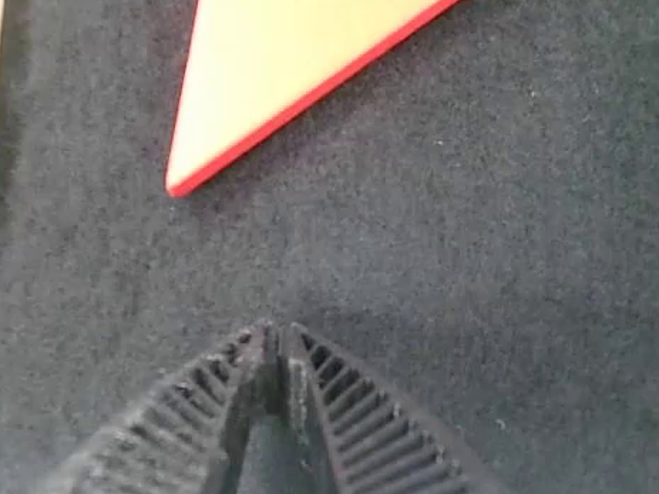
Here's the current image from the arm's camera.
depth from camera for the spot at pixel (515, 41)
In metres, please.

0.141 metres

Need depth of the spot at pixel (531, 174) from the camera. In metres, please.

0.138 metres

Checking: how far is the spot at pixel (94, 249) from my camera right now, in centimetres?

13.8 centimetres

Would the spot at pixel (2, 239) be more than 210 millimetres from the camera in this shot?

No

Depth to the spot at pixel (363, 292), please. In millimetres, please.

137 millimetres

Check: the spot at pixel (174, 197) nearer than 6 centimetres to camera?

No

